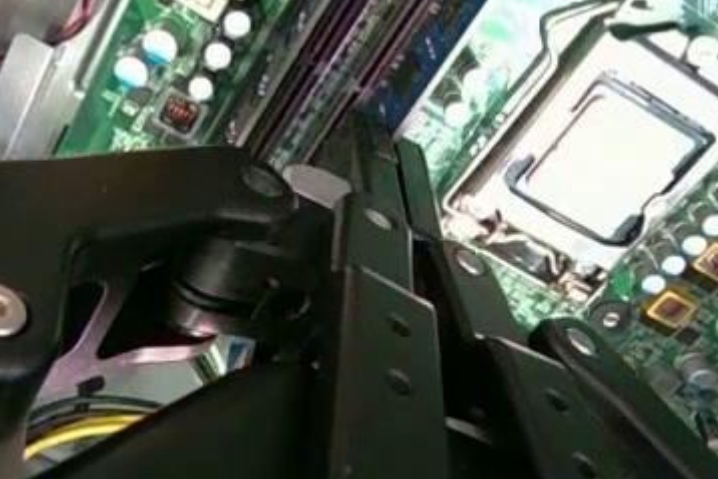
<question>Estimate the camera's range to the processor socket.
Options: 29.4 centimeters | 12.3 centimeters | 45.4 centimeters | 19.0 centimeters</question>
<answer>19.0 centimeters</answer>
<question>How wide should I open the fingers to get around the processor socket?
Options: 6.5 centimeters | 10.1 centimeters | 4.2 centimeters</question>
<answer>6.5 centimeters</answer>
